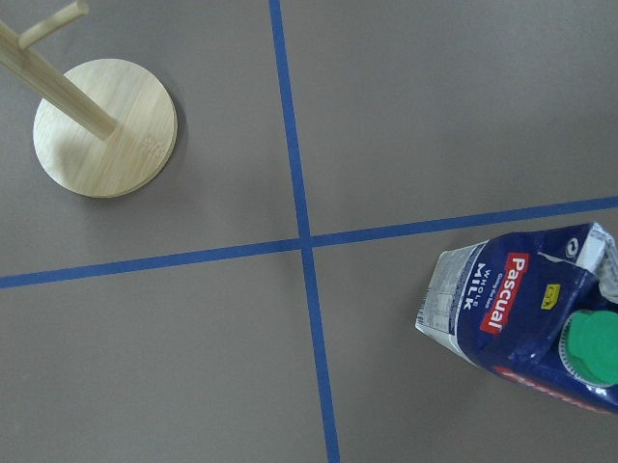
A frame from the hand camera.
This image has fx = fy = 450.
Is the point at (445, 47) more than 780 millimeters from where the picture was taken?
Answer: No.
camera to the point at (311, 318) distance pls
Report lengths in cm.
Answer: 38.2 centimeters.
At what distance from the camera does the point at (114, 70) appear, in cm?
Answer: 40.1 centimeters.
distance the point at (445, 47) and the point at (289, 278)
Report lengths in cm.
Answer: 25.4 centimeters.
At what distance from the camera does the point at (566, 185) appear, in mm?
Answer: 393 millimeters.
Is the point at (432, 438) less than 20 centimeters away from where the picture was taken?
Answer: No.
